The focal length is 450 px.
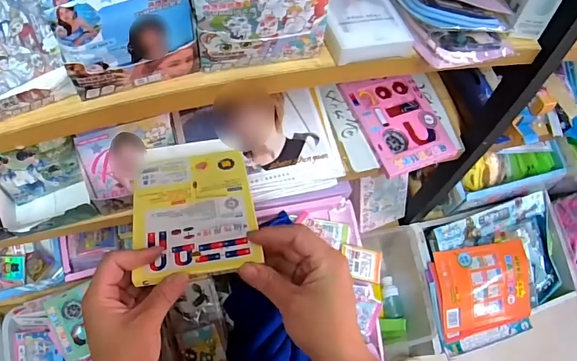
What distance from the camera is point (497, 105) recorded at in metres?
0.50

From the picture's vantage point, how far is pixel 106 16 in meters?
0.24

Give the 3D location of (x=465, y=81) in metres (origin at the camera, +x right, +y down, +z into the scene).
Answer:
(0.258, -0.143, 0.599)

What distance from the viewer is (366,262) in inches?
25.90

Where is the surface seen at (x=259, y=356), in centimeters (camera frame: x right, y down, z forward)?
(-2.8, 20.5, 50.1)

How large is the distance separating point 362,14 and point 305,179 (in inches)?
8.19

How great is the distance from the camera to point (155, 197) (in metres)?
0.39

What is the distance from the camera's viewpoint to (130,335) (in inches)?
11.74

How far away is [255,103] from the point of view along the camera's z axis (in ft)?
1.63

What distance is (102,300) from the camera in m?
0.31

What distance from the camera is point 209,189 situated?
0.40m

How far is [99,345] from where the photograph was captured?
29.3 cm

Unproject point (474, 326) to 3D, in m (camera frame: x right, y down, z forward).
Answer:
(0.348, 0.248, 0.734)
